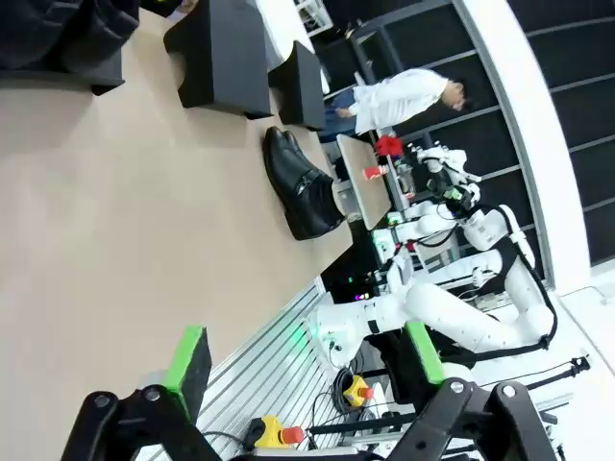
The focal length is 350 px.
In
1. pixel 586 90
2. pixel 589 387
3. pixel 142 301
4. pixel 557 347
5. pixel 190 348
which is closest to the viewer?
pixel 190 348

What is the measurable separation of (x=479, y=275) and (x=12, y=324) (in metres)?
3.16

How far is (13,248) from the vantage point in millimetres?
234

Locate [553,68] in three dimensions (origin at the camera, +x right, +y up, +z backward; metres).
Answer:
(2.951, 2.003, -3.081)

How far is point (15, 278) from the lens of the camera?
22.9 cm

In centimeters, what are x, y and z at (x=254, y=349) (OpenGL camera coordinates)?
(-11.9, -25.7, -75.6)

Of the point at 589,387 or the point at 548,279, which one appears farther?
the point at 548,279

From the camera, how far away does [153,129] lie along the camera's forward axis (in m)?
0.45

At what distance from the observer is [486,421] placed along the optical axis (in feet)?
0.28

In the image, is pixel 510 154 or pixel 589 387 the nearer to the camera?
pixel 589 387

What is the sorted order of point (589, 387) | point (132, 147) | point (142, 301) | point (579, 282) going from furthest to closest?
point (579, 282) > point (589, 387) > point (132, 147) > point (142, 301)

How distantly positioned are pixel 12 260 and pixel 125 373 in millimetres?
162

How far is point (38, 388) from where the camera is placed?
217 mm

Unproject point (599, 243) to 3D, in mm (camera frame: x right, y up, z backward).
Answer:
(3624, -96, -3230)

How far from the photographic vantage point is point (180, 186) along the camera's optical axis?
47.9 centimetres

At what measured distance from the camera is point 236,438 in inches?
23.21

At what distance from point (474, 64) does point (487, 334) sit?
4107 millimetres

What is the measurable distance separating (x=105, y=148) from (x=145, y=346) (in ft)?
0.78

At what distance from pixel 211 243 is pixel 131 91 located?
257mm

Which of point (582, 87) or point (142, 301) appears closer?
point (142, 301)

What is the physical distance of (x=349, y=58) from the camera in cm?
449.7

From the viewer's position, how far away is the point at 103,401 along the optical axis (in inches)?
3.49

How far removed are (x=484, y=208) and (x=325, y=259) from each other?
0.61 metres
